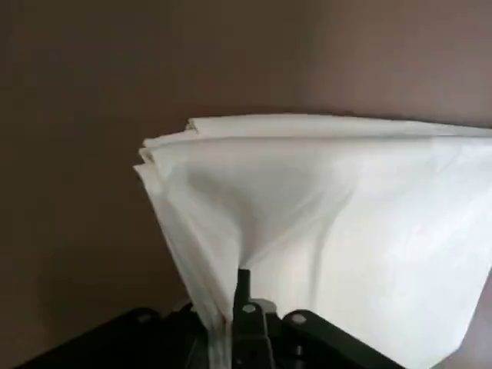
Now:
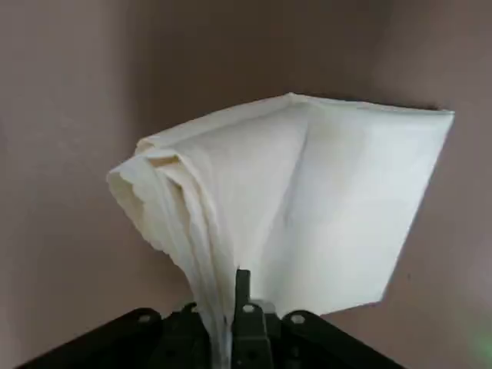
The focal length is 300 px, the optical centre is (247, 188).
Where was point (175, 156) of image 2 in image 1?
moved
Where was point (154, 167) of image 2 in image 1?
moved
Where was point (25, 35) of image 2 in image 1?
out of view
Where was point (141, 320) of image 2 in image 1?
on the gripper
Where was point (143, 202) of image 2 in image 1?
moved
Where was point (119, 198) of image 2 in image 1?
moved
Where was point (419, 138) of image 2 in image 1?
[381, 166]
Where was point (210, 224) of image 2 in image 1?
moved
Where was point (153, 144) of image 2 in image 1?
moved
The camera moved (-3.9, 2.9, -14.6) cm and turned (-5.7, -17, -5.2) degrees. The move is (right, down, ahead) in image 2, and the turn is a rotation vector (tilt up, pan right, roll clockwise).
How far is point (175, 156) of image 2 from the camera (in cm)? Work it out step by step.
In image 1: it moved, so can't triangulate
Depth ≈ 12.3 cm
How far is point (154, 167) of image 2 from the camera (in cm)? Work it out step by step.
In image 1: it moved, so can't triangulate
Depth ≈ 11.9 cm
